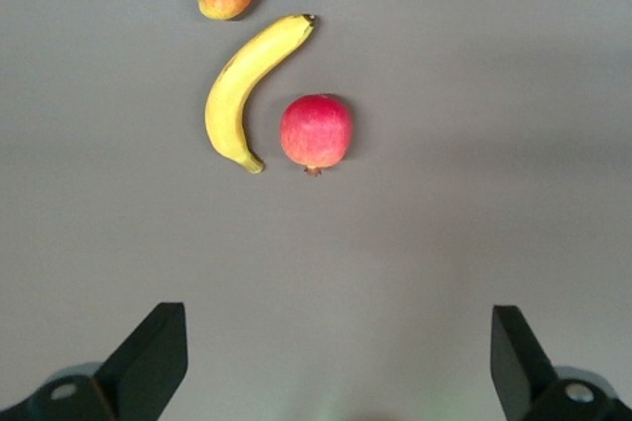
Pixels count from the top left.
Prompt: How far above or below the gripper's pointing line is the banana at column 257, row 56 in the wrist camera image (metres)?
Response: up: 0.111 metres

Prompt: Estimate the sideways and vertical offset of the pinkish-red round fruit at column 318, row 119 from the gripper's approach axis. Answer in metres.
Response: left: 0.044 metres, then up: 0.046 metres

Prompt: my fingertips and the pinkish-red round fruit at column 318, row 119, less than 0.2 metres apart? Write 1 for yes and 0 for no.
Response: 0

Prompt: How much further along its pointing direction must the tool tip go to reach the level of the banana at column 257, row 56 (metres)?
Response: 0.391 metres

